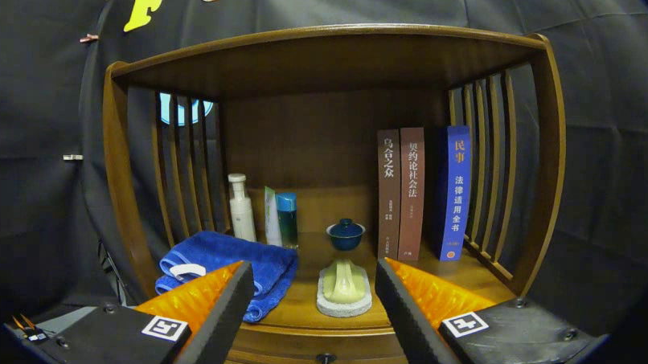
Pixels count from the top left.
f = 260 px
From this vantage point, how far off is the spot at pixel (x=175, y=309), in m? 0.083 meters.
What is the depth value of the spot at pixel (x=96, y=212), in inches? 37.1 inches.
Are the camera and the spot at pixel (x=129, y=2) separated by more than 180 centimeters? No.
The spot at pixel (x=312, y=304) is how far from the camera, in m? 0.344 meters.
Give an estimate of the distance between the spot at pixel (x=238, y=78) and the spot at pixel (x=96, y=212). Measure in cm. 121.8 centimeters.
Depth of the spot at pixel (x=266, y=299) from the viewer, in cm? 32.5 centimeters.
